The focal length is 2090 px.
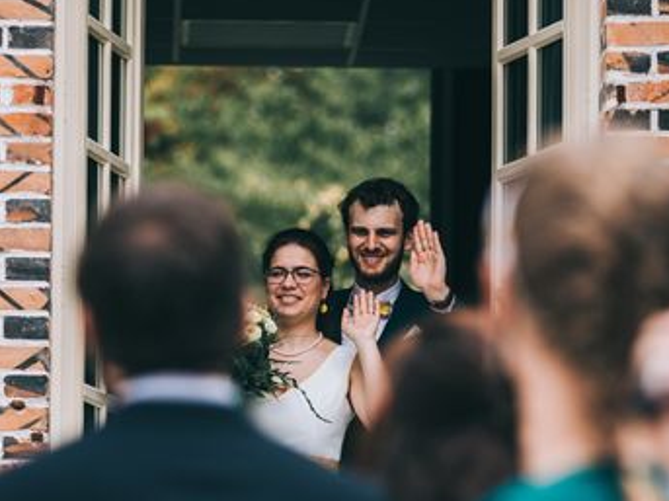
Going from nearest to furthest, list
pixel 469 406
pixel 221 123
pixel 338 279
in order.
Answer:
1. pixel 469 406
2. pixel 338 279
3. pixel 221 123

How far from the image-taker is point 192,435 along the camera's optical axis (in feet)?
8.10

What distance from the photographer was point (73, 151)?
569 centimetres

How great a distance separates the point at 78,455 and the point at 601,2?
11.6 ft

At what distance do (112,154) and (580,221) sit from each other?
158 inches

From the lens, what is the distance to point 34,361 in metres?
5.59

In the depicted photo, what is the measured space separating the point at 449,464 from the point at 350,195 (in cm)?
409

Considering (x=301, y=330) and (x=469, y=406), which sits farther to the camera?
(x=301, y=330)

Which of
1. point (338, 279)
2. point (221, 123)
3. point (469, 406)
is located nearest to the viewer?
point (469, 406)

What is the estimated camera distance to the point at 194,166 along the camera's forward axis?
29.0m

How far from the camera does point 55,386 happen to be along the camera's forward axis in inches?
220

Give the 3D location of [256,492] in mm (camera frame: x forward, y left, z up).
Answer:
(2441, 92, -284)

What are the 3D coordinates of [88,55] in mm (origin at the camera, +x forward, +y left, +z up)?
(5834, 685, 543)

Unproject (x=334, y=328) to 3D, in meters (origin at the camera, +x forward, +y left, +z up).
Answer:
(6.86, 0.00, -0.26)

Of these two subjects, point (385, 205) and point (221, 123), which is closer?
point (385, 205)

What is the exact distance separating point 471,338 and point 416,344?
0.07m

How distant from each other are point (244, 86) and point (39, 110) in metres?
24.1

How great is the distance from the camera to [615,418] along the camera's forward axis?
2110mm

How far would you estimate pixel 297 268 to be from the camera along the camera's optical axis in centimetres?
660

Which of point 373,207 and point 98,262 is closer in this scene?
point 98,262

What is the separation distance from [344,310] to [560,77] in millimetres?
1190

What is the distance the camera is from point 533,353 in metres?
2.14

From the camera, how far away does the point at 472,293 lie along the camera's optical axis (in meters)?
8.89
